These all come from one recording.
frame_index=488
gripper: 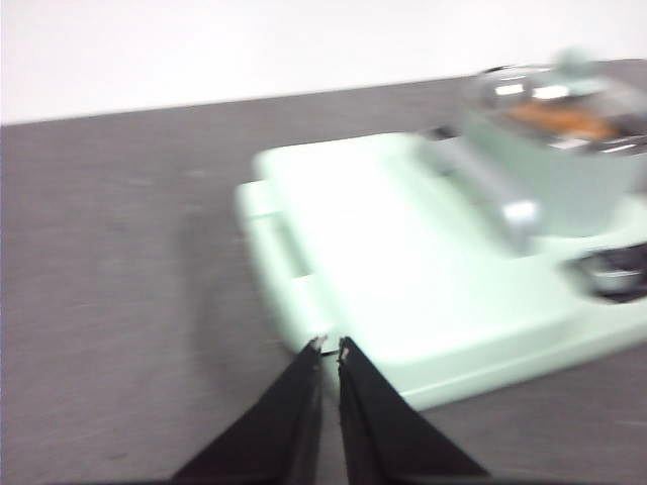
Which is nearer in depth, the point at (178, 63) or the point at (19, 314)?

the point at (19, 314)

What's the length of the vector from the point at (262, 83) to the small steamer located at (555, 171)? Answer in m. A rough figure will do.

0.50 m

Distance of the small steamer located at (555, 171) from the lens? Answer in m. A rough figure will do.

0.36 m

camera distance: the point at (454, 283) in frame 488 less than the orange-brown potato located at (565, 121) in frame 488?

yes

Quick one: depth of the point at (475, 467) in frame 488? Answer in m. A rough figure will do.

0.07 m

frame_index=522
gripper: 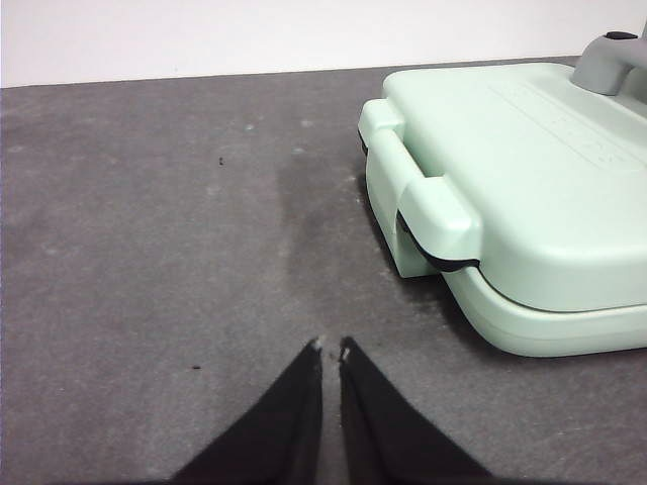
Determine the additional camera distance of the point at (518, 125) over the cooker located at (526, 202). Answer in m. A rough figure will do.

0.07 m

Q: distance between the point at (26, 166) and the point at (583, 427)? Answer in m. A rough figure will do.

0.49 m

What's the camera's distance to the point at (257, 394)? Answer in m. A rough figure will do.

0.24 m

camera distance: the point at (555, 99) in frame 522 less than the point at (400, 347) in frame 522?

no

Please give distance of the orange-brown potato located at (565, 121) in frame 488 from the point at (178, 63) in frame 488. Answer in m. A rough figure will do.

0.52 m

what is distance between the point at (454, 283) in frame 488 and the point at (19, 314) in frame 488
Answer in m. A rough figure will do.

0.35 m

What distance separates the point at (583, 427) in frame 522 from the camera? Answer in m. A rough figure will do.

0.22 m

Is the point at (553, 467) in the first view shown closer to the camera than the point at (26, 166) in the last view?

yes

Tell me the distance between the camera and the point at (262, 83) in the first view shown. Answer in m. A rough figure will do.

0.72 m

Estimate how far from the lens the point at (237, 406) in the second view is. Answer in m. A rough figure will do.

0.23 m

